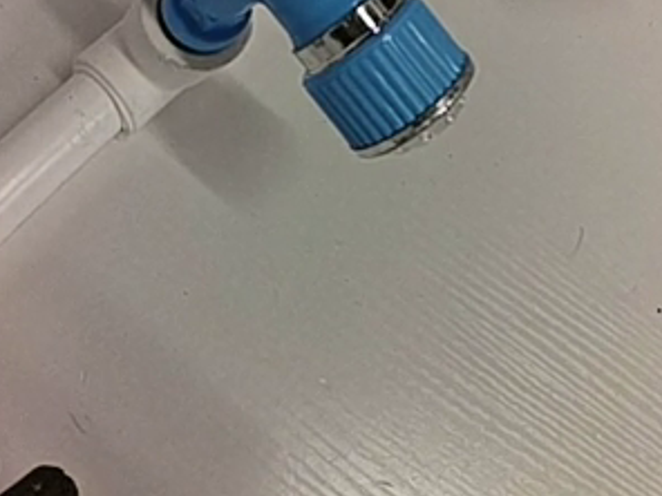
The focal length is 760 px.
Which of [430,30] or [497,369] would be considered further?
[497,369]

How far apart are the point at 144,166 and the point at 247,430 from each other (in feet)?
0.327

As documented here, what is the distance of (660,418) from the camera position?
289 millimetres

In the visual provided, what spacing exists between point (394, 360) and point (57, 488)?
18.5 cm

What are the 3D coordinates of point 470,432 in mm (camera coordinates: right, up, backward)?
(50, -68, -272)

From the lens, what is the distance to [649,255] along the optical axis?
308mm

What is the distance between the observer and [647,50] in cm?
33.7

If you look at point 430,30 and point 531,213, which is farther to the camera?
point 531,213

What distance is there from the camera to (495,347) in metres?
0.282

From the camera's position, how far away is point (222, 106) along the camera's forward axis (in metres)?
0.282

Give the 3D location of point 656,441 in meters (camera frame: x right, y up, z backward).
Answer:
(0.130, -0.083, -0.287)

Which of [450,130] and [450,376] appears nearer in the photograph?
[450,376]

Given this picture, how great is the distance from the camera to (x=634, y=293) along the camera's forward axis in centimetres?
30.1

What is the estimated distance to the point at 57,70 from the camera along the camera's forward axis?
27.0 centimetres

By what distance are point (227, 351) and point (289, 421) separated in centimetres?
3.2

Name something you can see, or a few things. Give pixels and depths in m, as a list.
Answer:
- light blue faucet (311,10): 0.174 m

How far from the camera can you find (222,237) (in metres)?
0.270

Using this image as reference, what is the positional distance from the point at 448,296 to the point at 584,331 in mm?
60
